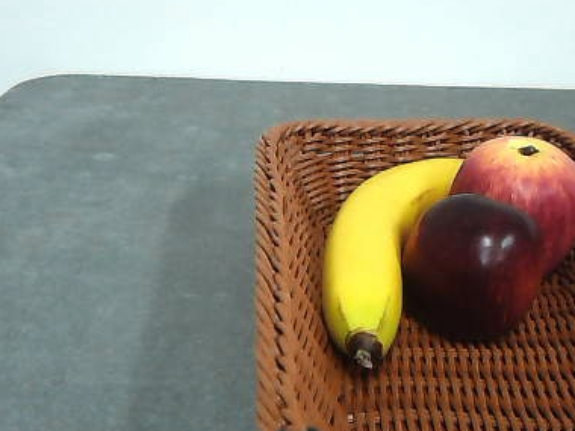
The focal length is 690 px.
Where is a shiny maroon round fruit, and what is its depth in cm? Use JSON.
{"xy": [471, 263], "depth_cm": 30.2}
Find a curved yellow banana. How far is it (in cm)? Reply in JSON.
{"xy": [369, 259], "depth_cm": 31.3}
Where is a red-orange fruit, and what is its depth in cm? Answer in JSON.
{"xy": [527, 179], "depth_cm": 34.0}
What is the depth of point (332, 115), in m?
0.641
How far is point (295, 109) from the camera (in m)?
0.650
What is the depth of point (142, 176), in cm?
51.3
